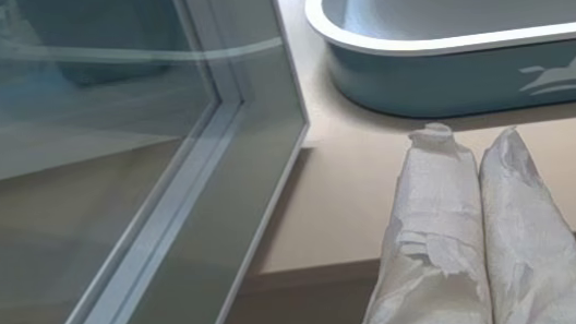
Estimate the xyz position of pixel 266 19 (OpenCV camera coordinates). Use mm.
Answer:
(-11, -86, 448)

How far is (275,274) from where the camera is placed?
1.376 ft

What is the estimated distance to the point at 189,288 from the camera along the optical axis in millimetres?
350

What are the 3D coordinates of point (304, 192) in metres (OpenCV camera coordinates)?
(0.012, 0.020, 0.468)

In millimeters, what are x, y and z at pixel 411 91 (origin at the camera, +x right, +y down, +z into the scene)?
(87, -50, 494)

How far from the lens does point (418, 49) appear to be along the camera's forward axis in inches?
18.61

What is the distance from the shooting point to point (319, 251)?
0.42 m

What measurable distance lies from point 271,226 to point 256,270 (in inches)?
1.42

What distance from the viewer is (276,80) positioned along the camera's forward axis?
0.47 meters

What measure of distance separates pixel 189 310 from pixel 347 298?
0.12 metres

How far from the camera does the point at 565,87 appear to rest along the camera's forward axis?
47.1 centimetres

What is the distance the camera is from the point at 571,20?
0.57 metres

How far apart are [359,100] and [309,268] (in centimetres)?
16.6

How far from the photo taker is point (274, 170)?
464mm

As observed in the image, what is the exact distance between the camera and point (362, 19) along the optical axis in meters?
0.64
